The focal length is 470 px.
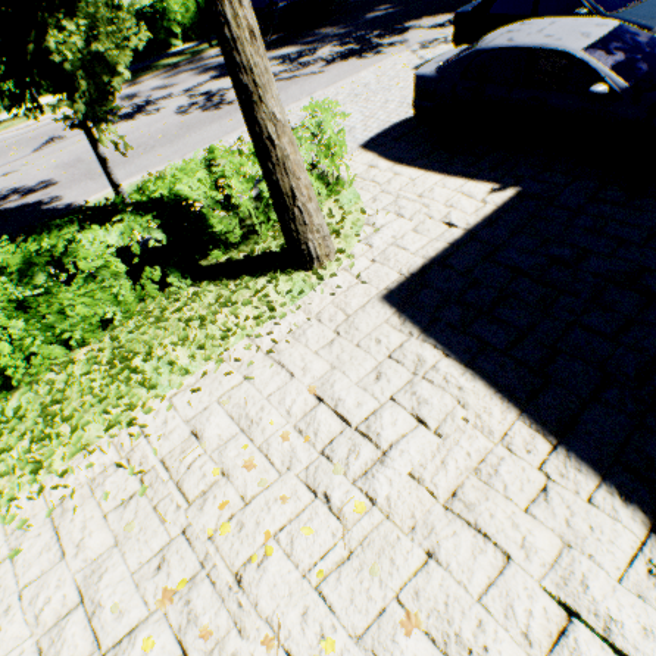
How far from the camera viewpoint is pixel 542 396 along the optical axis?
4.32 metres

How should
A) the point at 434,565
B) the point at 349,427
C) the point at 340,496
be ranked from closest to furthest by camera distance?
the point at 434,565
the point at 340,496
the point at 349,427

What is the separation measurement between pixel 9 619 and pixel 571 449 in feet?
15.2

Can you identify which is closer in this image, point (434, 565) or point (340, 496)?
point (434, 565)

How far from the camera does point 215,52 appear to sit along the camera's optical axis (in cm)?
1793

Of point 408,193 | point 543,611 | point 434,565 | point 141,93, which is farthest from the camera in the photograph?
point 141,93

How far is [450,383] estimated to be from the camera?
460 centimetres

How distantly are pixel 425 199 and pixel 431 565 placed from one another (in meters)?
5.14

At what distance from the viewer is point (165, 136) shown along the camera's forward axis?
1157cm

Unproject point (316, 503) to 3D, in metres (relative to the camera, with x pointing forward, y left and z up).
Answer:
(4.01, 0.10, -1.43)

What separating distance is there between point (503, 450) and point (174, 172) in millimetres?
5431

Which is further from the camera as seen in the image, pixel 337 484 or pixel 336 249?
pixel 336 249

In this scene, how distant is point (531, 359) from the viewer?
4.62 meters

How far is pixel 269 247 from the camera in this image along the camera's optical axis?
270 inches

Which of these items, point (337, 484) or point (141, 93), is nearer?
point (337, 484)

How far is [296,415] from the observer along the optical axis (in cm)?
467

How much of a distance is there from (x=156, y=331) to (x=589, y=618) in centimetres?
510

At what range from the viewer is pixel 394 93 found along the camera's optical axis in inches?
413

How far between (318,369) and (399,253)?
2.13 metres

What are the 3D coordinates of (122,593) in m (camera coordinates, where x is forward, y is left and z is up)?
(3.79, 1.59, -2.04)

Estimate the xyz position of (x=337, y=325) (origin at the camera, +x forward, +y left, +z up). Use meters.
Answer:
(5.46, -0.10, 0.04)

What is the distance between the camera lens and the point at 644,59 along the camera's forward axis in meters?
6.09

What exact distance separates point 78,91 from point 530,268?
22.2ft
